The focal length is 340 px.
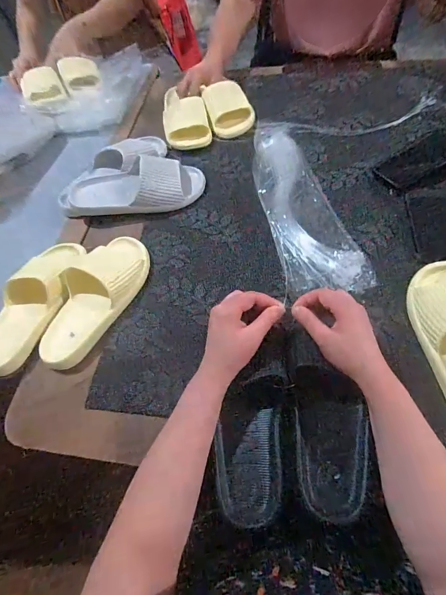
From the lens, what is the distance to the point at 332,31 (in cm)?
93.6

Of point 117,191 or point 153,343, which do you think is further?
point 117,191

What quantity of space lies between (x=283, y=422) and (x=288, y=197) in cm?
40.2

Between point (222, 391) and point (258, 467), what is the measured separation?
0.317 ft

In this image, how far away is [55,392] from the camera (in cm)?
49.9

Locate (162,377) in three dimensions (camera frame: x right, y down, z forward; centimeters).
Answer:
(-8.8, 11.7, 50.0)

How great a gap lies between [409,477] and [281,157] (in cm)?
58.7

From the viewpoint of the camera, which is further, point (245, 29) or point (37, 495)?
point (245, 29)

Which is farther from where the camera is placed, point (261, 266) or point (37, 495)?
point (261, 266)

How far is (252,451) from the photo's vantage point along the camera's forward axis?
1.360 ft

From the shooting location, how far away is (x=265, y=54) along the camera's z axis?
0.96 meters

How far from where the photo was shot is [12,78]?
0.97m

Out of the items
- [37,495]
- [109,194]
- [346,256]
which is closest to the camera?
[37,495]

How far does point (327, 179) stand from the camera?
2.214 feet

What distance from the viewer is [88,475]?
0.48 meters

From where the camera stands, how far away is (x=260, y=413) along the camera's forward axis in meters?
0.43

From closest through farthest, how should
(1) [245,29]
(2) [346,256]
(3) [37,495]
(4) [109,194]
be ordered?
(3) [37,495]
(2) [346,256]
(4) [109,194]
(1) [245,29]

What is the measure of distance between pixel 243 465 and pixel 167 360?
0.18 m

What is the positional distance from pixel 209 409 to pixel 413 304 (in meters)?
0.33

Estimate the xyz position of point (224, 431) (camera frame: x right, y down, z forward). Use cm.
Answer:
(0.1, 16.5, 42.4)

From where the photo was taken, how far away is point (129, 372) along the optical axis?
0.50m

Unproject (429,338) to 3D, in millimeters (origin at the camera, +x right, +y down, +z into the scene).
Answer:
(273, 54, 454)

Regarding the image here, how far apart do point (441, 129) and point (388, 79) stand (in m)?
0.21
